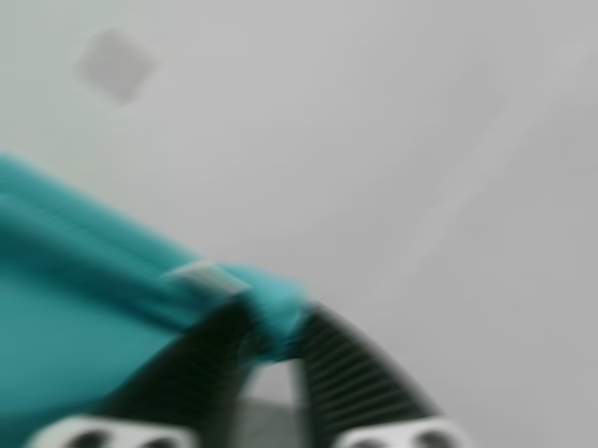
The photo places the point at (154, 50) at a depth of forty-five centimetres.
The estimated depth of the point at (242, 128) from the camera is fifty-one centimetres.
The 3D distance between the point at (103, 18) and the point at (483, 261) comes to fifty-seven centimetres.
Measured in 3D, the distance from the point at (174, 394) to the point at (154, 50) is forty-four centimetres.
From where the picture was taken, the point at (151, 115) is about forty-seven centimetres away.
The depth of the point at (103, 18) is forty-two centimetres.
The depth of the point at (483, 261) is sixty-two centimetres.
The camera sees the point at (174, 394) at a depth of nine centimetres.
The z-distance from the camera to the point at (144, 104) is forty-seven centimetres.
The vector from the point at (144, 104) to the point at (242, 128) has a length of eleven centimetres.
